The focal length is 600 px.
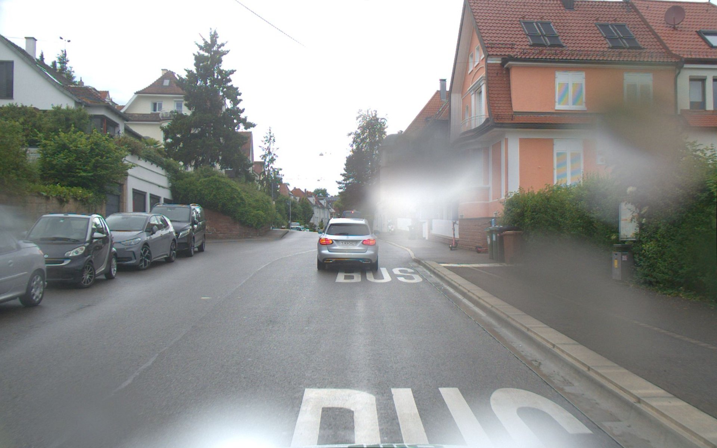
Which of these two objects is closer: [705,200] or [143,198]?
[705,200]

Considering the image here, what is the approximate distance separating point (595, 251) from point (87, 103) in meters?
31.7

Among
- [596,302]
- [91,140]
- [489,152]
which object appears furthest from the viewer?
[489,152]

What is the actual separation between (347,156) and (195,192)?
36103 millimetres

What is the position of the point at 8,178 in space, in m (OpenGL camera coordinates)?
(-10.55, 1.18, -17.84)

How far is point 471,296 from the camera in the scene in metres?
11.3

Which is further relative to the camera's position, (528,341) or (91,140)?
(91,140)

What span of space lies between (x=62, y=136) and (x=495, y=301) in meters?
21.5

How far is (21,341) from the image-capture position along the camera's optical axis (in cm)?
749

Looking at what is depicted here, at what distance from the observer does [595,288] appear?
38.2 feet

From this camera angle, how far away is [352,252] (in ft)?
53.6

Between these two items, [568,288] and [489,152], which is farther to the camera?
[489,152]

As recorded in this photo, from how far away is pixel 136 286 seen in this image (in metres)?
13.2

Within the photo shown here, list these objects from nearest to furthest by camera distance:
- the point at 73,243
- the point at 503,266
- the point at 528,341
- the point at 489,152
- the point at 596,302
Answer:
1. the point at 528,341
2. the point at 596,302
3. the point at 73,243
4. the point at 503,266
5. the point at 489,152

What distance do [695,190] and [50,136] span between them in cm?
2752

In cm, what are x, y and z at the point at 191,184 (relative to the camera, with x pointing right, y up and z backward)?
(-1103, 220, -3855)

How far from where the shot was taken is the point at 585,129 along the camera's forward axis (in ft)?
92.4

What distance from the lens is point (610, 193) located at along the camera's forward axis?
13.7 metres

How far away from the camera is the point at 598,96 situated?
2856cm

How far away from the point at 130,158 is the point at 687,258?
1064 inches

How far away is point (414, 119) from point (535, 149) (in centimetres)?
3244

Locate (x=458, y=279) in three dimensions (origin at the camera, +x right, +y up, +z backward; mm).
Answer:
(2093, -1244, -13422)

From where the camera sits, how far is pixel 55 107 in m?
34.6
